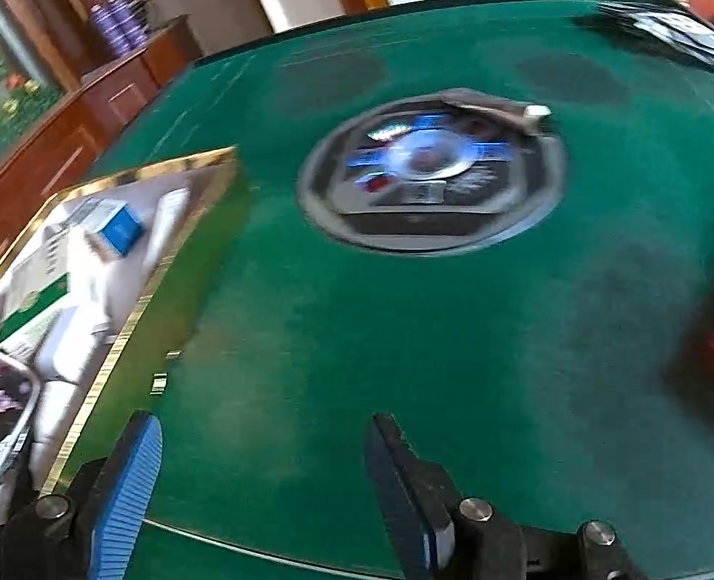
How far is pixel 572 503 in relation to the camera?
5.62 inches

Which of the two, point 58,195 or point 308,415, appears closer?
point 308,415

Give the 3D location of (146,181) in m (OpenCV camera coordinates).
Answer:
(-0.174, -0.094, 0.340)

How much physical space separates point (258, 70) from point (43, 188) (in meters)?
0.88

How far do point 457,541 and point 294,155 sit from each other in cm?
32.7

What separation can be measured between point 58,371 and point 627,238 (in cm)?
32.3

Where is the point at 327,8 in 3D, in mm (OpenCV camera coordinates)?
(-51, -990, 1356)

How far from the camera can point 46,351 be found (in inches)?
8.19

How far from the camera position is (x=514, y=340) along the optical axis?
0.20 metres

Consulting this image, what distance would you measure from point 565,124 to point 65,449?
1.220ft

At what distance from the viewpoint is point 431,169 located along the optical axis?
0.956ft

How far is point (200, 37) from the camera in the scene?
153.6 cm

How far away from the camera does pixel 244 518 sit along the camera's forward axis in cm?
16.8

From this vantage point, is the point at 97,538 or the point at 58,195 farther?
the point at 58,195

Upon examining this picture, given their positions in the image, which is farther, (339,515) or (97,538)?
(339,515)

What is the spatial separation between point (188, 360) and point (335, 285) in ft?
0.30

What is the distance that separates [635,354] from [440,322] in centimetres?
9.7

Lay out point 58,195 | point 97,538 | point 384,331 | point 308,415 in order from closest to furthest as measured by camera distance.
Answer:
1. point 97,538
2. point 308,415
3. point 384,331
4. point 58,195

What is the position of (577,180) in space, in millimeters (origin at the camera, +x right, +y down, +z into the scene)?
(142, -67, 252)

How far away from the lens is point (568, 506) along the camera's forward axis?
143 mm

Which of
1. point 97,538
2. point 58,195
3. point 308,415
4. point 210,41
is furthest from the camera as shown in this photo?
point 210,41

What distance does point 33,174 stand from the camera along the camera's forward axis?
38.00 inches

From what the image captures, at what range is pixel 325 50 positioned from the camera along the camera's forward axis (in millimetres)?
521
